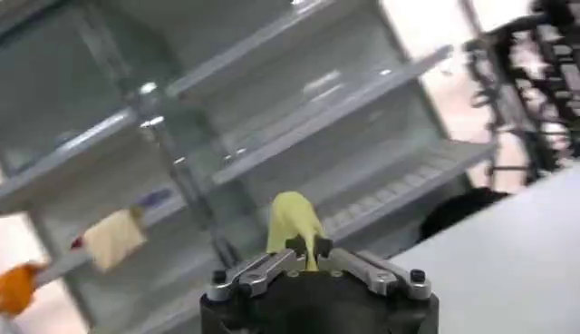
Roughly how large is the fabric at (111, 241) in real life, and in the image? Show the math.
True size ≈ 19.3 cm
Edge pixels: (91, 255), (139, 222)
Size in pixels = √((139 - 91)² + (255 - 222)²) = 58 px
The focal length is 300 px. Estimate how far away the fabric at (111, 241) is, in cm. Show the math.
Distance = focal length × true size / size in pixels = 300 × 19.3 / 58 = 99.8 cm
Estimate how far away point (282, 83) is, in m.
1.35
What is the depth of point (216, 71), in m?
1.00
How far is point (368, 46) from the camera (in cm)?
133.8
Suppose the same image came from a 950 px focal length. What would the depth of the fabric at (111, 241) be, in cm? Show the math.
Distance = focal length × true size / size in pixels = 950 × 19.3 / 58 = 316.1 cm
